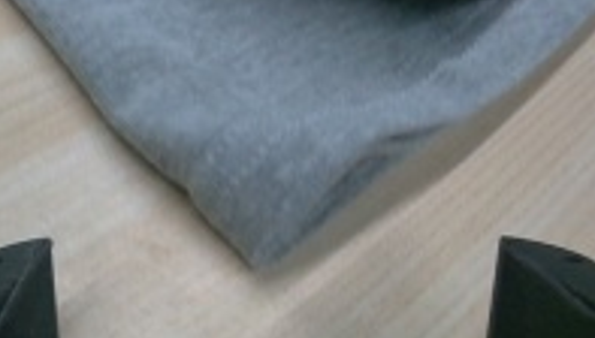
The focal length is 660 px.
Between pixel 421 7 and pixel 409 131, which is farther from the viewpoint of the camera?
pixel 421 7

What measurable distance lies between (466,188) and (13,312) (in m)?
0.100

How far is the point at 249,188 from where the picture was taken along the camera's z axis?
112 mm

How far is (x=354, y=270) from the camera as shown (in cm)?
12.5

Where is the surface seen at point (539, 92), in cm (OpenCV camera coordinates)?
(5.7, -1.8, 16.6)

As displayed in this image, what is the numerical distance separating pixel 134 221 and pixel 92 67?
0.032 metres

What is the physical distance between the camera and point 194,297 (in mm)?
114

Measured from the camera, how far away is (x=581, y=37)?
182 millimetres

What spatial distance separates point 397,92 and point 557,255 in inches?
2.19

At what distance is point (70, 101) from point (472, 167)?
86 millimetres

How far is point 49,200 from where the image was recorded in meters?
0.116

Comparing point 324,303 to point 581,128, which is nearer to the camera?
point 324,303

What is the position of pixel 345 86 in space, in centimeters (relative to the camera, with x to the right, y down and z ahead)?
(0.9, -1.7, 14.0)

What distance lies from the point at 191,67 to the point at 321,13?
0.120ft

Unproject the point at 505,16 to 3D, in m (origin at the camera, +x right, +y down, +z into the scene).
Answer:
(0.047, -0.034, 0.161)

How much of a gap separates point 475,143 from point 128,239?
0.264 ft

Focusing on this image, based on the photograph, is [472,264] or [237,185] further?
[472,264]

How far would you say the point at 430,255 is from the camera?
0.132m

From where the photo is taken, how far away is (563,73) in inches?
6.79

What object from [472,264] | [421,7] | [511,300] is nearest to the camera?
[511,300]

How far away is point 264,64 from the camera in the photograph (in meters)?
0.138

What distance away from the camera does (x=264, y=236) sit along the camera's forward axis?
0.113m

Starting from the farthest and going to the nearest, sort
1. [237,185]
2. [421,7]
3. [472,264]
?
[421,7] > [472,264] > [237,185]
